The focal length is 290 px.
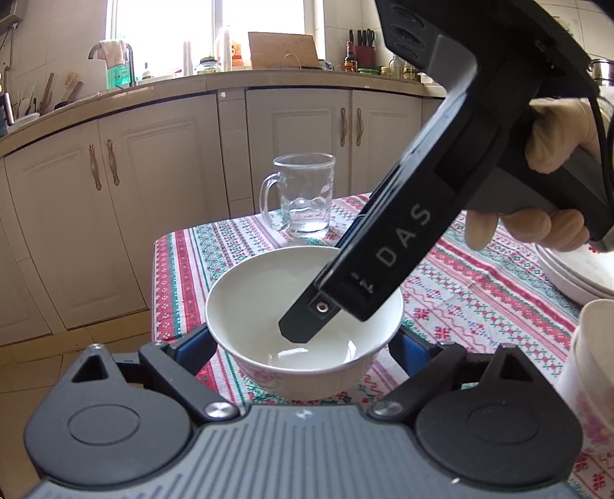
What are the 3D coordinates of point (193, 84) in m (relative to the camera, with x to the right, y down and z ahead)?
(-0.305, -0.482, 0.646)

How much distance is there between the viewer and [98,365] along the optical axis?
0.075 metres

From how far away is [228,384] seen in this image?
0.602 feet

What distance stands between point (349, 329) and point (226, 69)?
128.6cm

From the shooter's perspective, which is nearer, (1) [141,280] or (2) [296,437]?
(2) [296,437]

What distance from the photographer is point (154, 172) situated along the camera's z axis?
745mm

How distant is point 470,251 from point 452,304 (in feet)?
0.403

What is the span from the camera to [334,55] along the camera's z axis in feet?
3.999

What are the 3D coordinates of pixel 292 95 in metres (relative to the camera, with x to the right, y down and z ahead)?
(-0.038, -0.525, 0.814)

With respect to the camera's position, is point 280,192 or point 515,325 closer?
point 515,325

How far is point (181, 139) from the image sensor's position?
737 millimetres

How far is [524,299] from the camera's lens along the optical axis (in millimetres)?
234

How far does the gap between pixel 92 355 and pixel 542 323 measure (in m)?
0.331

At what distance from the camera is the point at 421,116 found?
41.33 inches

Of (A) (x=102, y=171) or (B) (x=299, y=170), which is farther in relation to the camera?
(A) (x=102, y=171)

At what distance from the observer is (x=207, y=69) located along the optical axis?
0.984 meters

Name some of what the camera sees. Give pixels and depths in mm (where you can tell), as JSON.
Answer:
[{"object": "white bowl", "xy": [261, 299], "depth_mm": 185}, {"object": "glass mug", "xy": [307, 199]}]

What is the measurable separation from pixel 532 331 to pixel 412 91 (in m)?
1.059
